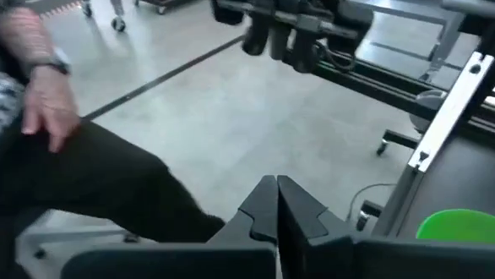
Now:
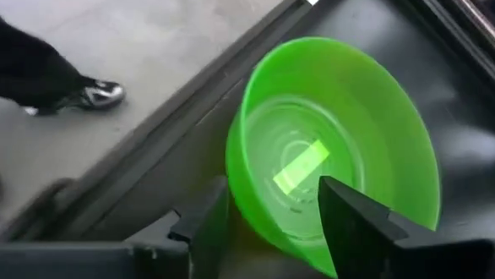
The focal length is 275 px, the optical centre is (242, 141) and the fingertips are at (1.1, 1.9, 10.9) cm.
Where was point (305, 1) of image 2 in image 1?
[417, 170]
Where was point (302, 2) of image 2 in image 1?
[416, 172]
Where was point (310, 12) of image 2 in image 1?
[423, 177]
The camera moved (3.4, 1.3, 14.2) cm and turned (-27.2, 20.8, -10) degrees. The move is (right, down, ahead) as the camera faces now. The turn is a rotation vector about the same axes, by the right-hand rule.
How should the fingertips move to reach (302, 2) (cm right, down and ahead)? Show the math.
Match in image 1: (416, 172)
Lens distortion: small
Without the rotation = (416, 172) rotated by (27.2, -20.8, 10) degrees = (305, 61)
Disparity in y = 61 - 2 = 59 px
Pixels from centre = 61 - 141 = -80 px
Depth = (focal length * move down - pixels from centre * move ahead) / disparity = (275 * 1.3 - (-80) * 14.2) / 59 = (357.5 - (-1136)) / 59 = 1493.5 / 59 = 25.3 cm
Right of the camera ~ 5.7 cm
Down from the camera ~ -12.8 cm
Offset = (right, down, depth) - fingertips = (5.7, -12.8, 25.3) - (1.1, 1.9, 10.9) = (4.6, -14.7, 14.4) cm
Between the fingers? no
